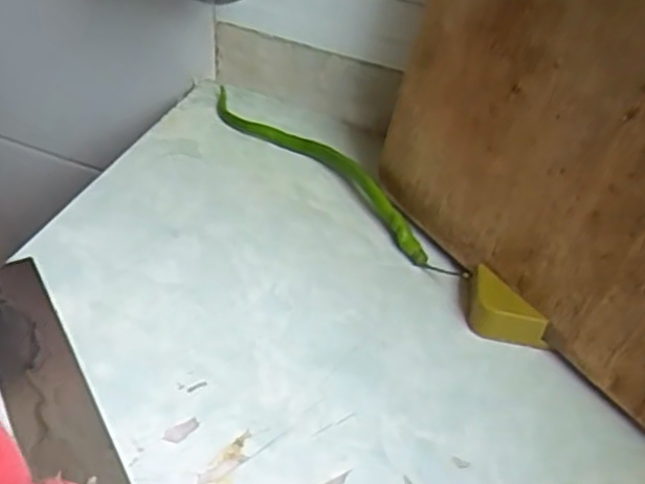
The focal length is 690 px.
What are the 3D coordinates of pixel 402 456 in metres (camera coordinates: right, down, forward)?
(0.048, 0.128, 0.412)

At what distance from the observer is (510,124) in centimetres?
45.4

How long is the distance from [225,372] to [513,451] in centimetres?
18.5

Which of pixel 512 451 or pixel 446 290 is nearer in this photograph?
pixel 512 451

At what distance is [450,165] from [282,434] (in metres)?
0.231

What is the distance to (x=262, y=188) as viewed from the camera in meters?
0.580

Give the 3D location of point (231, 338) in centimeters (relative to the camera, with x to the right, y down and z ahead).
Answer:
(-6.1, 6.5, 46.2)

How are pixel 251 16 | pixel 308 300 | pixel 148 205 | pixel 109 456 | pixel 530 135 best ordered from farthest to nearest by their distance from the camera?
1. pixel 251 16
2. pixel 148 205
3. pixel 308 300
4. pixel 530 135
5. pixel 109 456

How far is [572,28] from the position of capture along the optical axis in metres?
0.411

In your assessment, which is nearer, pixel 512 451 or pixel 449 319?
pixel 512 451

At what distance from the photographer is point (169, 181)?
0.574 metres

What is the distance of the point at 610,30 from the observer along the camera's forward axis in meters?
0.385

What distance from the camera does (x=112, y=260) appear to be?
1.648 feet

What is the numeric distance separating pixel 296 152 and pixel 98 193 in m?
0.173

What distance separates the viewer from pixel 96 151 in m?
0.831

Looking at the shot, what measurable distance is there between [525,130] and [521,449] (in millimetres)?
200

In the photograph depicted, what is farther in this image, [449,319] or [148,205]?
[148,205]

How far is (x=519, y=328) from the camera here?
474mm

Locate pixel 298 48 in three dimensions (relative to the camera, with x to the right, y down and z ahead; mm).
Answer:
(-21, -174, 621)

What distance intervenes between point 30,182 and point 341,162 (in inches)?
18.54

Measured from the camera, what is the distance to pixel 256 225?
0.550 m

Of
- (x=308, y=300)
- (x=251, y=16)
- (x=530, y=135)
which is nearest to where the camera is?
(x=530, y=135)

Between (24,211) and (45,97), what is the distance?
6.37 inches
